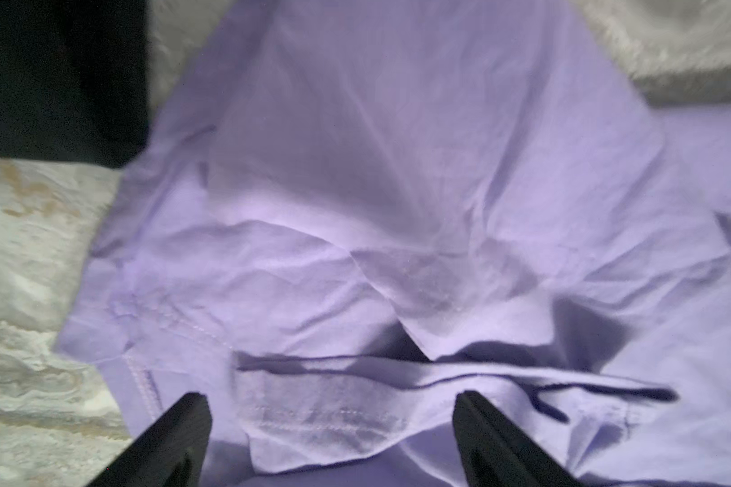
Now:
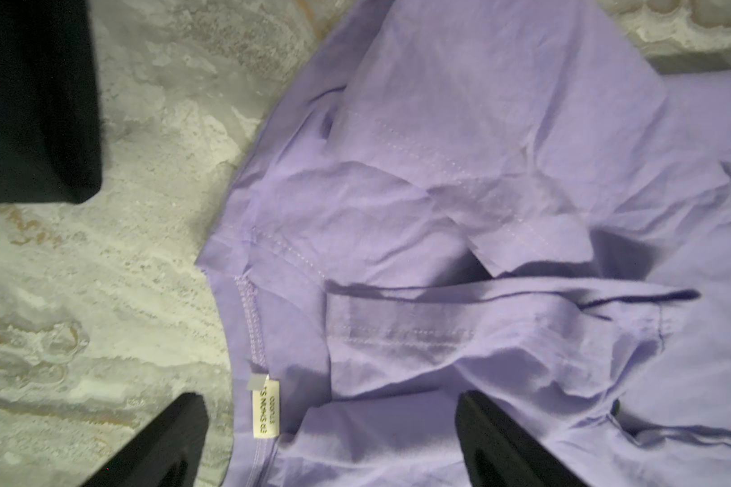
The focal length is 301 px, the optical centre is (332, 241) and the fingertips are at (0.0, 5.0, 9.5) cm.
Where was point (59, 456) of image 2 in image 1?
[69, 472]
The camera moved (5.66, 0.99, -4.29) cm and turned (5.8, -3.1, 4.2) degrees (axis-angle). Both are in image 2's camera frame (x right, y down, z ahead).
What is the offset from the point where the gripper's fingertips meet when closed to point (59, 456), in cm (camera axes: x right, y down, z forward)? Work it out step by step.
Match in image 1: (69, 472)
Lens distortion: small
Corrected for the turn = (69, 472) rotated by (-5.8, 3.1, -4.2) degrees = (94, 532)
Shift in y = 532 - 456 = 76 px
Pixels from centre = 532 - 241 = 291 px
Depth = (focal length * move down - pixels from centre * move ahead) / shift = (301 * 0.99 - 291 * (-4.29)) / 76 = (297.99 - (-1248.39)) / 76 = 1546.38 / 76 = 20.3 cm
Right of the camera ≈ -18.4 cm
Down from the camera ≈ 13.6 cm
Offset = (right, down, depth) - fingertips = (-18.4, 13.6, 20.3) - (0.0, 5.0, 9.5) = (-18.4, 8.6, 10.8) cm
Would closing now pinch that exact spot? no
